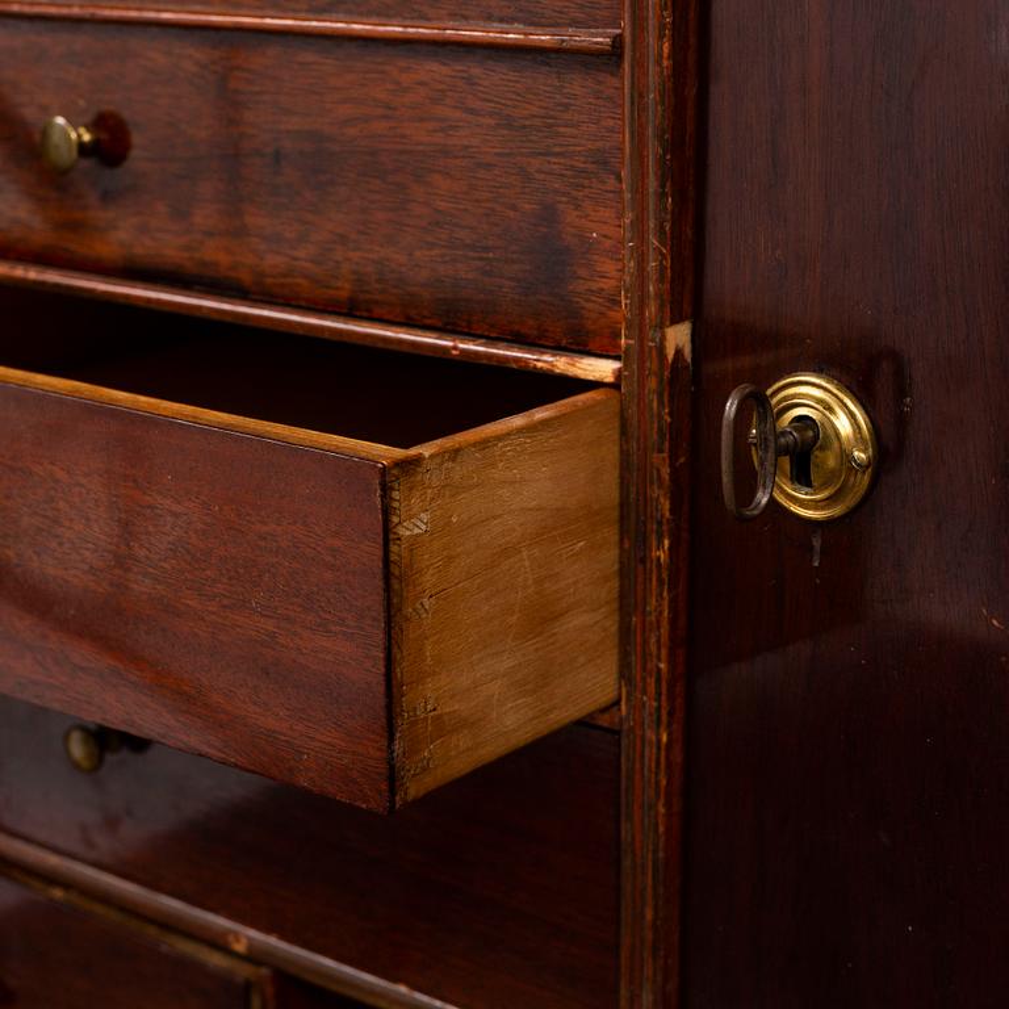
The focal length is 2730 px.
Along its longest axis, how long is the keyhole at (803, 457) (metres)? around 0.019 metres
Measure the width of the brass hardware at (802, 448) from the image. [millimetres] About 41 millimetres.
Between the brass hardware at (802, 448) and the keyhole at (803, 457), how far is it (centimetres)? ~0.7 centimetres
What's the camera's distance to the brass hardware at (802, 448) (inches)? Depth: 28.2 inches.
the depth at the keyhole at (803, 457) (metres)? The depth is 0.724 metres.
